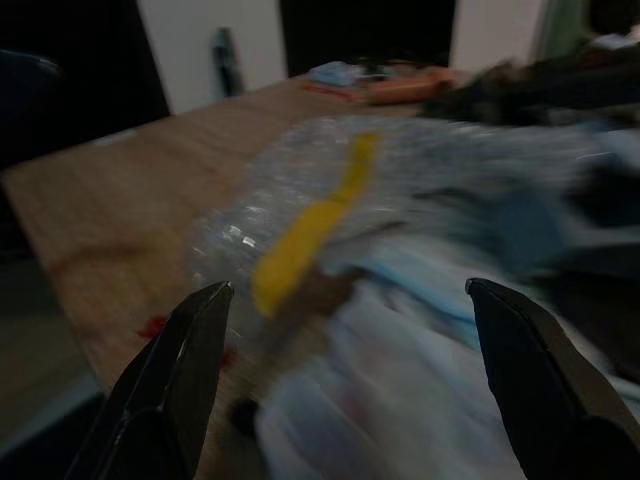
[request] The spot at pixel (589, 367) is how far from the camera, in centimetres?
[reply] 7.4 cm.
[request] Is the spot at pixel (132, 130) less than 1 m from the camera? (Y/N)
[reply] Y.
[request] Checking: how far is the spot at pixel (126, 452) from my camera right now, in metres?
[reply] 0.067 m.
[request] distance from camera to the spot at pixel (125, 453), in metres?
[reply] 0.067 m.
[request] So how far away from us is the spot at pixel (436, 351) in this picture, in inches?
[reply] 5.1 in.
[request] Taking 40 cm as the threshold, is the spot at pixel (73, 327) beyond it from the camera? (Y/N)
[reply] N.
